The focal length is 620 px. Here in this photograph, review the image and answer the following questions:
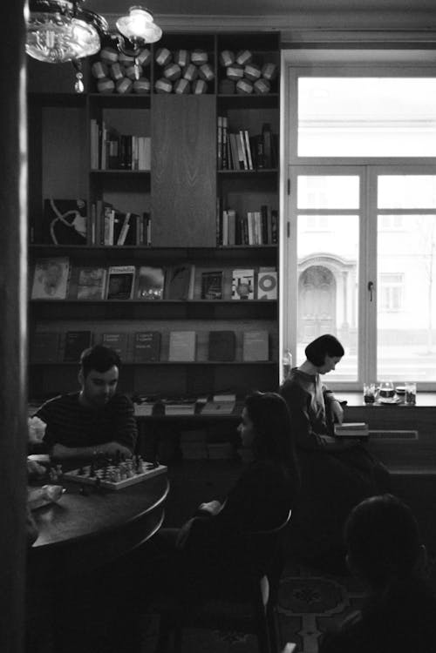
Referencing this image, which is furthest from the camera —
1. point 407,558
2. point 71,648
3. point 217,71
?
point 217,71

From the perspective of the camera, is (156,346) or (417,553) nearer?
(417,553)

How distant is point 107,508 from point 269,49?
11.5 ft

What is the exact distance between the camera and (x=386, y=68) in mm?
4676

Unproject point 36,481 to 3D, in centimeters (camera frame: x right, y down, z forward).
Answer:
(-70, 60, 240)

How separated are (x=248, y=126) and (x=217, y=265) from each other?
3.41 ft

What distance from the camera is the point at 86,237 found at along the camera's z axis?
4250 millimetres

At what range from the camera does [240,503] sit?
2164 mm

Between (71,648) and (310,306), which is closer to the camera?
(71,648)

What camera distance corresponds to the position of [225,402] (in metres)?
4.16

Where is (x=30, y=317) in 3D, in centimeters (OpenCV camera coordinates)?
(-134, -7, 445)

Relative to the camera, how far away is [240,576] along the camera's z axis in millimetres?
2080

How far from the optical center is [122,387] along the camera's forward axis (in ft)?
14.9

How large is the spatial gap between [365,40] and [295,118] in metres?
0.72

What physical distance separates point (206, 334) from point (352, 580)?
6.34 feet

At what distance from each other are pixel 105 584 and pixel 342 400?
2261 millimetres

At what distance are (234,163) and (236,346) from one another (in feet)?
4.17

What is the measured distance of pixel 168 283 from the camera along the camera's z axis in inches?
175

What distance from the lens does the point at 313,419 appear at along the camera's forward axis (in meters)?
3.72

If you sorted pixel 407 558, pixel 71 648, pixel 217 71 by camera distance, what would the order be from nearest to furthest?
pixel 407 558, pixel 71 648, pixel 217 71

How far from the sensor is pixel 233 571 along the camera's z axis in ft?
6.84

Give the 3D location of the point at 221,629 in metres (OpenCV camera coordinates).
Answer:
(0.01, 0.99, 2.04)

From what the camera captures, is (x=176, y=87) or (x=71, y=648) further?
(x=176, y=87)
